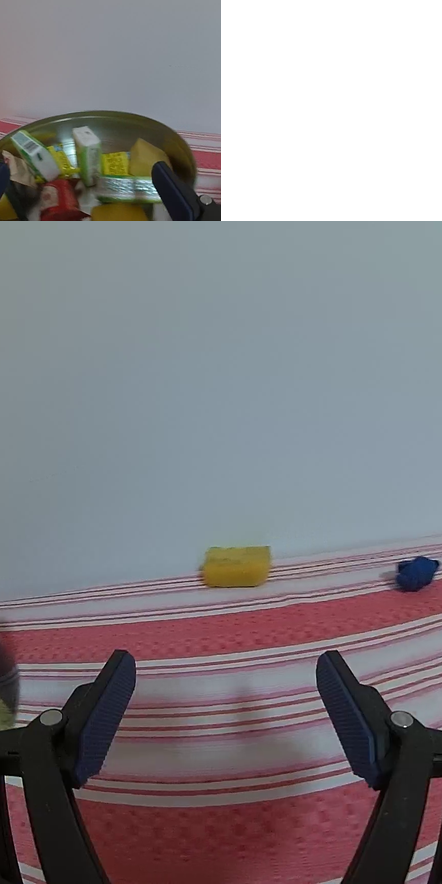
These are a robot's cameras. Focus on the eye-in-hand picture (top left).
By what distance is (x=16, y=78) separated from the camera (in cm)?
46.0

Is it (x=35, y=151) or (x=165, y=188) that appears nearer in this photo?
(x=165, y=188)

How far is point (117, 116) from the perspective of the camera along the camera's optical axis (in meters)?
0.294

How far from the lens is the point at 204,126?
0.357m

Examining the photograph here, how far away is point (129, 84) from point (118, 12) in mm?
156

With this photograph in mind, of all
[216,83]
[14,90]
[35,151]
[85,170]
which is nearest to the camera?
[35,151]

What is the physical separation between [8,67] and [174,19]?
0.467 meters

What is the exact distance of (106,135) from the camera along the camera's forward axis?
0.294 metres

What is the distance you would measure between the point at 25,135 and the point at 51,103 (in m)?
0.250

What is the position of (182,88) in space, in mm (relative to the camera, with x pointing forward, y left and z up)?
(346, -154, 46)

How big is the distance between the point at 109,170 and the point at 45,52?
33.2 centimetres

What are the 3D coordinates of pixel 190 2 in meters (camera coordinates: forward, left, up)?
(0.274, -0.170, 0.209)

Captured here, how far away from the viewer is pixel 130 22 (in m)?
0.327

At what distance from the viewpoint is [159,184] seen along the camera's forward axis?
0.331ft

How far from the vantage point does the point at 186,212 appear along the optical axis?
7.0cm

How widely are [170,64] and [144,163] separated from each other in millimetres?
219

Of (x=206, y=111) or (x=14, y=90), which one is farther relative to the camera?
(x=14, y=90)

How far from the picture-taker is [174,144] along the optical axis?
0.226m

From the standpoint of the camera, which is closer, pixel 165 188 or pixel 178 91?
pixel 165 188

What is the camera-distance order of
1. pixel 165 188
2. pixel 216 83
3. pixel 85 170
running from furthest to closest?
1. pixel 216 83
2. pixel 85 170
3. pixel 165 188

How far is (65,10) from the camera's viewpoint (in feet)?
1.151

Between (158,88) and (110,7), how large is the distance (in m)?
0.198

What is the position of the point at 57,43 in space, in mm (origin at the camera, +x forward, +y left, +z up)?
(388, 124, 164)
